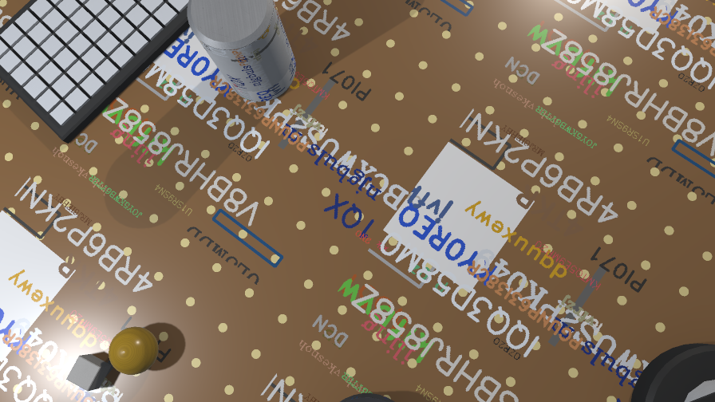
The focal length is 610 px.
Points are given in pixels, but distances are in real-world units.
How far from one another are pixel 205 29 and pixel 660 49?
1.334 ft

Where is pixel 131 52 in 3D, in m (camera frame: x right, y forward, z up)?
(-0.212, 0.568, 0.140)

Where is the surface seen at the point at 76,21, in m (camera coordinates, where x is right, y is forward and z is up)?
(-0.267, 0.574, 0.170)

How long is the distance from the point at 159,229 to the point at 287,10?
0.240 meters

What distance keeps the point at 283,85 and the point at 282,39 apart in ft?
0.205

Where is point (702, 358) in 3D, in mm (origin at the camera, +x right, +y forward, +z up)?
(270, 474, -123)

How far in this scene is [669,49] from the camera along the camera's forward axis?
1.829 feet

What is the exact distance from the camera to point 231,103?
56.9 centimetres

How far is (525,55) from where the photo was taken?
56.3 cm

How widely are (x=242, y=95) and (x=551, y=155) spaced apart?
11.25 inches

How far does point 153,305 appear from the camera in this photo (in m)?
0.538

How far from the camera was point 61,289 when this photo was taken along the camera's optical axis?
54.5cm

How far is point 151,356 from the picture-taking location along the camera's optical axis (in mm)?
504

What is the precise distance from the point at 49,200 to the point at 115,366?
0.173m

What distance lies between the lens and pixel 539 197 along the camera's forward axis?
1.767 ft

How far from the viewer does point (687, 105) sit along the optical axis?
21.54 inches

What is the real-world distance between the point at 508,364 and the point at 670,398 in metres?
0.124

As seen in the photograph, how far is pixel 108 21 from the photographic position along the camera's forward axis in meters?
0.572
